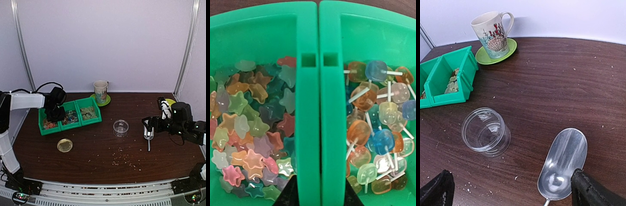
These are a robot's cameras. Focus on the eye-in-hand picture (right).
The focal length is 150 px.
the metal scoop located at 564,163 horizontal side vs hand: Right
fingertips to the metal scoop located at 564,163 along approach axis: 8.0cm
